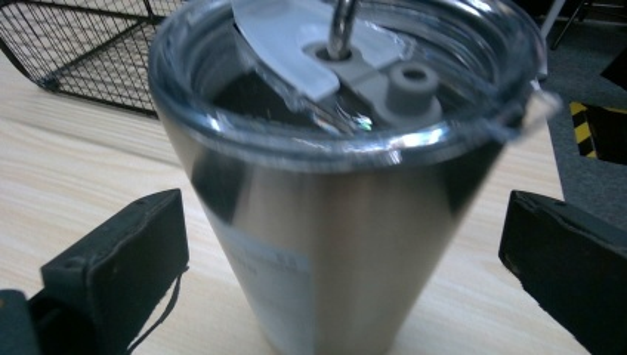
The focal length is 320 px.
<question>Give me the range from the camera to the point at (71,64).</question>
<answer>Roughly 0.388 m from the viewpoint.</answer>
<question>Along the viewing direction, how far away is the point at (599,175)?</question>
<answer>Its depth is about 1.137 m.</answer>
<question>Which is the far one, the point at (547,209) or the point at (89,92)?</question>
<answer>Farther: the point at (89,92)</answer>
